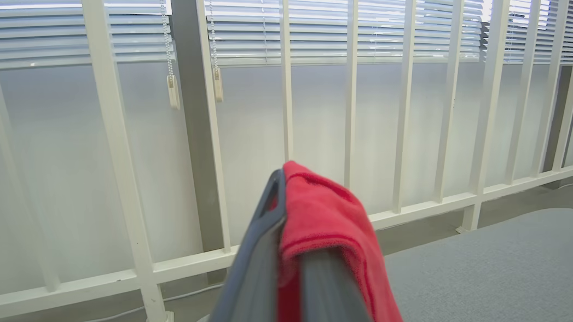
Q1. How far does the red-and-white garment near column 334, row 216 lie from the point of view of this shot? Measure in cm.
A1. The camera is 7.7 cm from the red-and-white garment near column 334, row 216.

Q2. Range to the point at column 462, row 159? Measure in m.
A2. 1.158 m.

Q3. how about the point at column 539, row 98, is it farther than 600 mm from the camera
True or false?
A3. True

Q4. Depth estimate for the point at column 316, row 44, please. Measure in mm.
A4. 763 mm or so.

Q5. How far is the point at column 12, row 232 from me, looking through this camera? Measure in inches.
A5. Approximately 28.9 in.

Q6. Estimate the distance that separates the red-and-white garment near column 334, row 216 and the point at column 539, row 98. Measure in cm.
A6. ~164.8 cm

